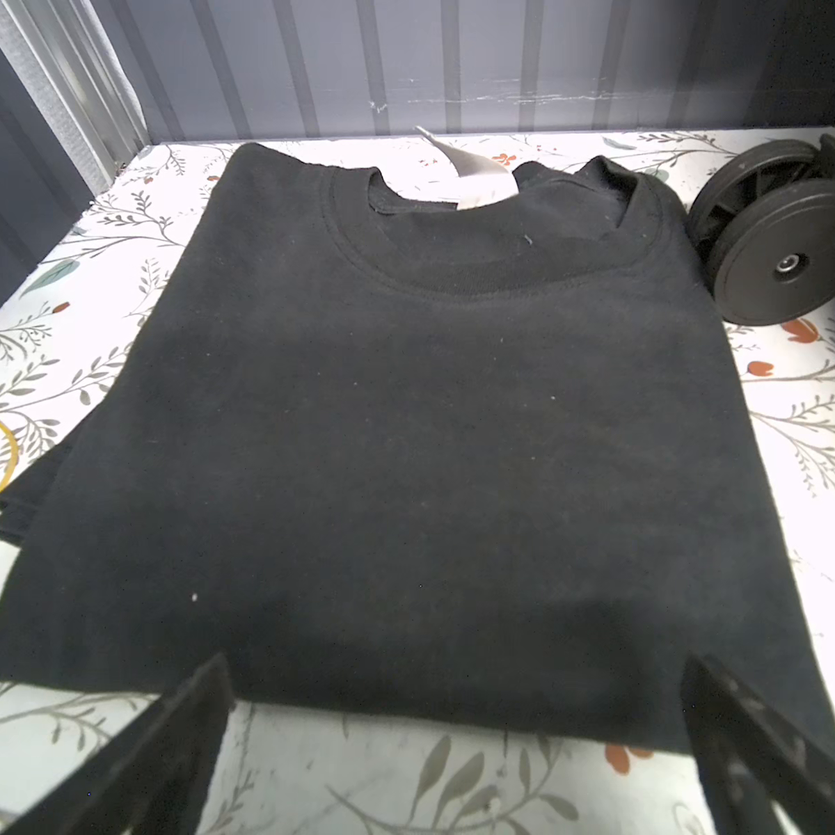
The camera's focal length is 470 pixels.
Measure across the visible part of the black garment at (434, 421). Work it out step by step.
True size ≈ 18.4 cm
Endpoints: (404, 714), (456, 211)
Size in pixels = √((456 − 404)² + (714 − 211)²) = 506 px
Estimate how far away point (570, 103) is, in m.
0.355
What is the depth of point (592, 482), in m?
0.142
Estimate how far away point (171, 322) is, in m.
0.184
